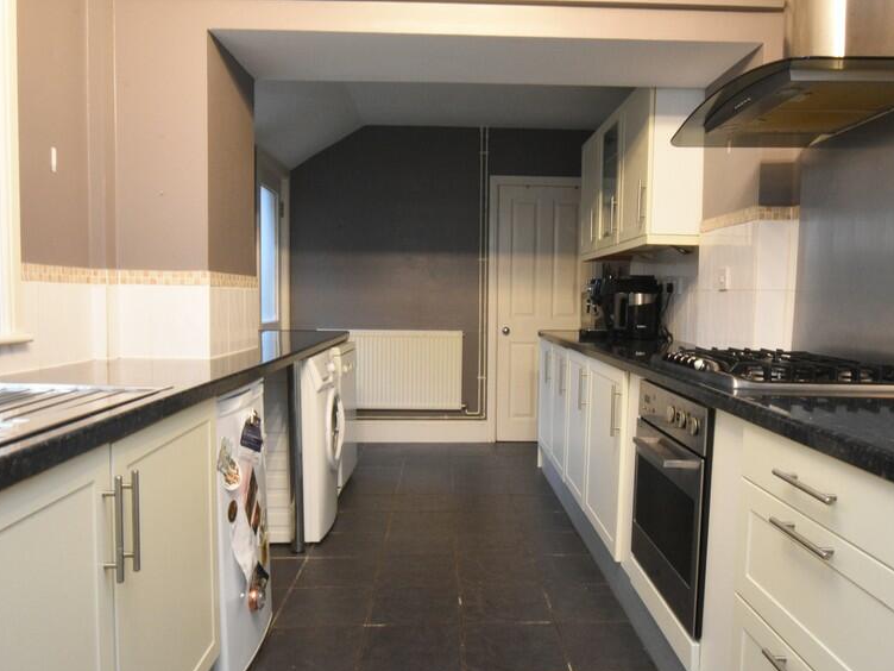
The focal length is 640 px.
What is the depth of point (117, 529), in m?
1.151
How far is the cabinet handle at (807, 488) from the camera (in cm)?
108.7
